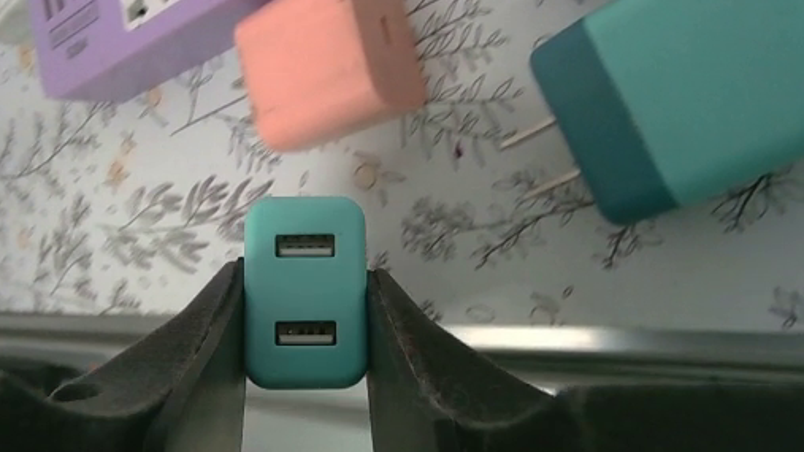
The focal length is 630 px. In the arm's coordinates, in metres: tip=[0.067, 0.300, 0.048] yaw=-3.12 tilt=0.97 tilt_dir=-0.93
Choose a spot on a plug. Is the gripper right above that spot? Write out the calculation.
Plug: at (305, 245)
Going straight down, the gripper lands at: (406, 254)
Error right in the picture ≈ 0.012 m, after correcting for the viewing angle (in raw pixels, the point is left of the landing spot)
Error up in the picture ≈ 0.013 m
Picture right, in the arm's axes = (cos(yaw), sin(yaw)) = (cos(-3.12), sin(-3.12)) = (-1.000, -0.022)
Picture up, in the arm's axes = (-sin(yaw), cos(yaw)) = (0.022, -1.000)
Move = error right · picture right + error up · picture up = 0.012 · (-1.000, -0.022) + 0.013 · (0.022, -1.000) = (-0.012, -0.013) m
Target = tip + move = (0.067, 0.300) + (-0.012, -0.013) = (0.055, 0.287) m
Length of the move = √((-0.012)² + (-0.013)²) = 0.018 m
Lined up (within 0.02 m)? 0.018 < 0.02, so yes
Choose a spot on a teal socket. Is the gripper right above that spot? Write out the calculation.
Teal socket: at (682, 91)
Going straight down, the gripper lands at: (406, 254)
Error right in the picture ≈ 0.073 m
Error up in the picture ≈ 0.043 m
Picture right, in the arm's axes = (cos(yaw), sin(yaw)) = (cos(-3.12), sin(-3.12)) = (-1.000, -0.022)
Picture up, in the arm's axes = (-sin(yaw), cos(yaw)) = (0.022, -1.000)
Move = error right · picture right + error up · picture up = 0.073 · (-1.000, -0.022) + 0.043 · (0.022, -1.000) = (-0.072, -0.045) m
Target = tip + move = (0.067, 0.300) + (-0.072, -0.045) = (-0.005, 0.255) m
Length of the move = √((-0.072)² + (-0.045)²) = 0.085 m
Lined up (within 0.02 m)? 0.085 ≥ 0.02, so no
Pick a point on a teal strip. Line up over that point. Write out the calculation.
Teal strip: at (576, 83)
Going straight down, the gripper lands at: (406, 254)
Error right in the picture ≈ 0.054 m
Error up in the picture ≈ 0.046 m
Picture right, in the arm's axes = (cos(yaw), sin(yaw)) = (cos(-3.12), sin(-3.12)) = (-1.000, -0.022)
Picture up, in the arm's axes = (-sin(yaw), cos(yaw)) = (0.022, -1.000)
Move = error right · picture right + error up · picture up = 0.054 · (-1.000, -0.022) + 0.046 · (0.022, -1.000) = (-0.053, -0.047) m
Target = tip + move = (0.067, 0.300) + (-0.053, -0.047) = (0.014, 0.253) m
Length of the move = √((-0.053)² + (-0.047)²) = 0.071 m
Already lined up (within 0.02 m)? 0.071 ≥ 0.02, so no
